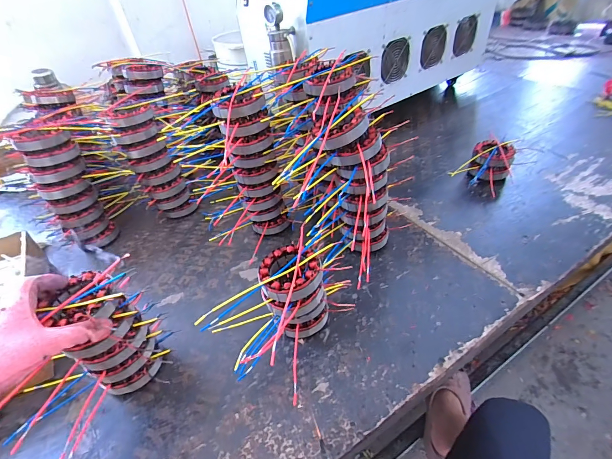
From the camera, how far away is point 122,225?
2.462 ft

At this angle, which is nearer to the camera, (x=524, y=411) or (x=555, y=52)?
(x=524, y=411)

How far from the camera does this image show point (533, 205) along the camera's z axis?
0.65m

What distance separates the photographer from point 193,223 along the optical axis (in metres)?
0.74

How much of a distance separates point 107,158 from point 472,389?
38.09 inches

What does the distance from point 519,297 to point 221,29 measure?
1.50m

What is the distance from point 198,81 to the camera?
2.651 ft

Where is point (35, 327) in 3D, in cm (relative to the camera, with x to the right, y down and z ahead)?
(-27.2, 9.9, 32.2)

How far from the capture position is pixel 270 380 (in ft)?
1.47

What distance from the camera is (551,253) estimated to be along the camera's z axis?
54.8cm

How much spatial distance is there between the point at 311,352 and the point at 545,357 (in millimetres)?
824

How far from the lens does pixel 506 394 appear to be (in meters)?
0.88

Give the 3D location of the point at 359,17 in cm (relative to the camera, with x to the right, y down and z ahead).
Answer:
(13.5, -53.5, 81.0)

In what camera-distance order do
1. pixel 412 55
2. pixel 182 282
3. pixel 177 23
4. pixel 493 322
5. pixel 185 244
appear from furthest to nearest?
pixel 177 23, pixel 412 55, pixel 185 244, pixel 182 282, pixel 493 322

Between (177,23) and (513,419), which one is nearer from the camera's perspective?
(513,419)

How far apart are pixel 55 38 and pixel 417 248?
1972 mm

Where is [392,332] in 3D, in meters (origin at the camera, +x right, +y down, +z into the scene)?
(0.131, 0.157, 0.487)

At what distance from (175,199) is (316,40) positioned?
0.49 meters

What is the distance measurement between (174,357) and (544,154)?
920 millimetres

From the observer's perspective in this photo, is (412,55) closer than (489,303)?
No

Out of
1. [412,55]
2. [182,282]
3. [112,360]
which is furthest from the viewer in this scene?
[412,55]

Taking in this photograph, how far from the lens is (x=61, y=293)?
0.39 m

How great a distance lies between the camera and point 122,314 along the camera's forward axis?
392mm
